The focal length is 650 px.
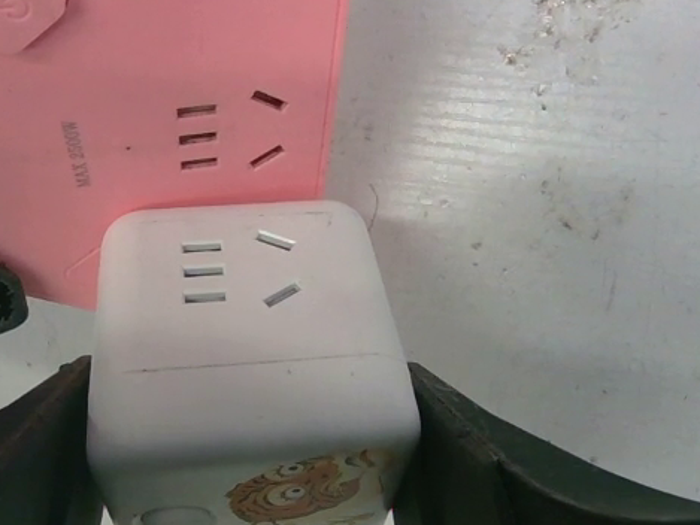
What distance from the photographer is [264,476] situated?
0.107 m

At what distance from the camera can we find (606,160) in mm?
182

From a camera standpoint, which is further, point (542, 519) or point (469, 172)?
point (469, 172)

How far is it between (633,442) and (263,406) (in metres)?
0.127

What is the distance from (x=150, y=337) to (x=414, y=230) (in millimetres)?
102

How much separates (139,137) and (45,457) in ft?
0.202

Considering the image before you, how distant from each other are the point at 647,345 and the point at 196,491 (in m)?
0.132

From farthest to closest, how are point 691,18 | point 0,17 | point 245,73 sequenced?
1. point 691,18
2. point 245,73
3. point 0,17

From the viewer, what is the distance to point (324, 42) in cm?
11.9

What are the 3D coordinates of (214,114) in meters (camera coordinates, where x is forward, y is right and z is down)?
(0.123, -0.026, -0.028)

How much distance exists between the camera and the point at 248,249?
0.128 metres

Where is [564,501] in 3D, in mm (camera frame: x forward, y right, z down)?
(69, 22, 25)

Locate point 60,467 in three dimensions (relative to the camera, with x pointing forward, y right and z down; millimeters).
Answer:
(98, -47, 33)

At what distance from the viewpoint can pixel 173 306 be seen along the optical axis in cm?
11.5

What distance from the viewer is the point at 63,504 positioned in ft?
0.330

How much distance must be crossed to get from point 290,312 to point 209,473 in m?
0.032

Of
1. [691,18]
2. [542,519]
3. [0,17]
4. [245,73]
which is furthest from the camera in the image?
[691,18]

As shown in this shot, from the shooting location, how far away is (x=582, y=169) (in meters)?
0.184

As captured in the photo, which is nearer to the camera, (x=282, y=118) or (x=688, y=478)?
(x=282, y=118)

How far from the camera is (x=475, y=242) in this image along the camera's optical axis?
0.627 feet

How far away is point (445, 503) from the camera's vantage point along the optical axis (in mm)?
100

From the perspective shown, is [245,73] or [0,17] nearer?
[0,17]

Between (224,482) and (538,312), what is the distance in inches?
4.47
